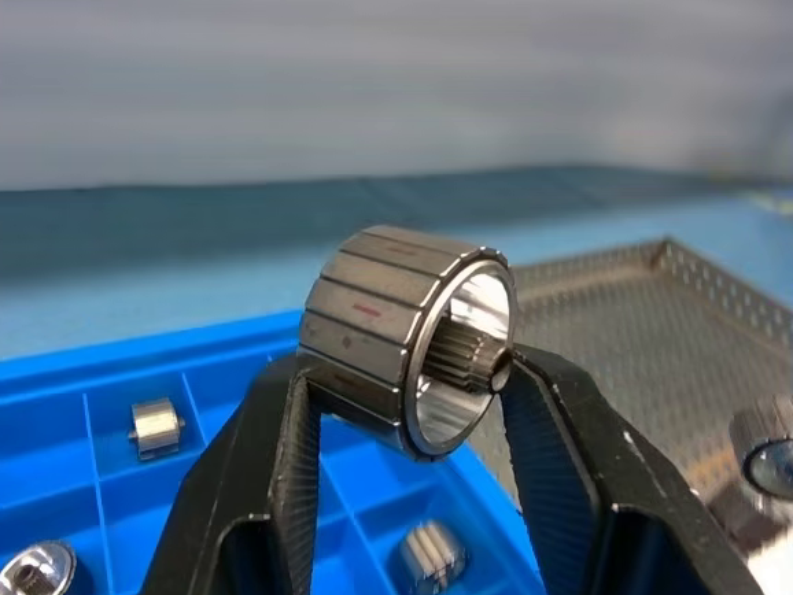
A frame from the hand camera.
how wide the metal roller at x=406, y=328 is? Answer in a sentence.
That'd be about 37 mm.
